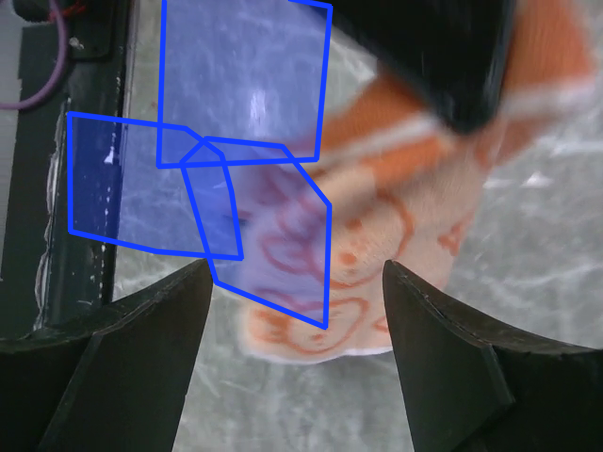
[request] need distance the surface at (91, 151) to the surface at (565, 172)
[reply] 482 mm.
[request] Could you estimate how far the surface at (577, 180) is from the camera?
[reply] 340 mm.
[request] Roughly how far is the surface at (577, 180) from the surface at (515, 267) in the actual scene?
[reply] 100 mm.
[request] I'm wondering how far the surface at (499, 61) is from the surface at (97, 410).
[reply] 134 mm.
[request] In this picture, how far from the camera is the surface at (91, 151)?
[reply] 403 mm.
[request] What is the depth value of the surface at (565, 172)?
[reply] 342 mm.
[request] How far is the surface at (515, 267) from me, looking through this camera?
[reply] 336 mm.
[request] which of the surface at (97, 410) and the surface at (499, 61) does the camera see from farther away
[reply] The surface at (499, 61).
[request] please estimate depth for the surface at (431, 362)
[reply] 88 mm.
